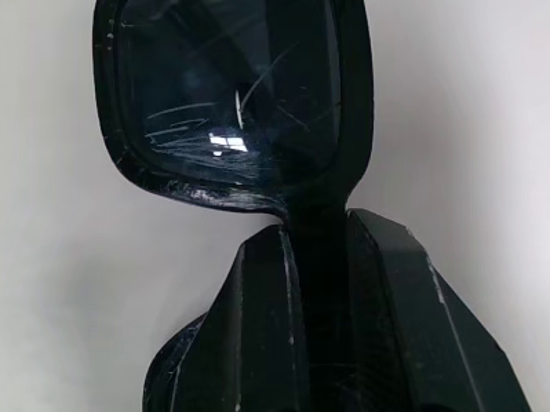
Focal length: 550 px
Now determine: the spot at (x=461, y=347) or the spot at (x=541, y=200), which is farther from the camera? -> The spot at (x=541, y=200)
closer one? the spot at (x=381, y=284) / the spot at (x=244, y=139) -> The spot at (x=381, y=284)
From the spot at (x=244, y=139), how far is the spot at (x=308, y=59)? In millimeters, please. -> About 18mm
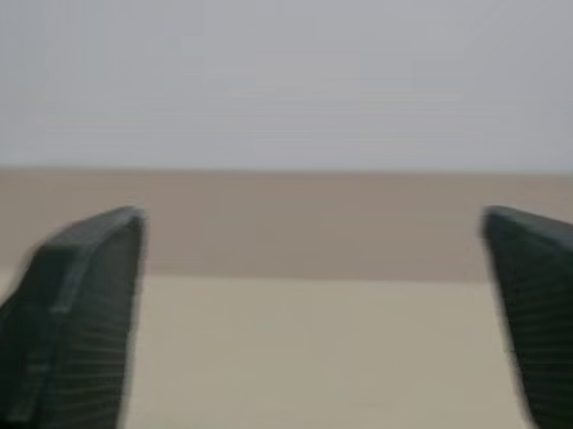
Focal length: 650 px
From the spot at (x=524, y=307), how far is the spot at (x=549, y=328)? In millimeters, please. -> About 8mm
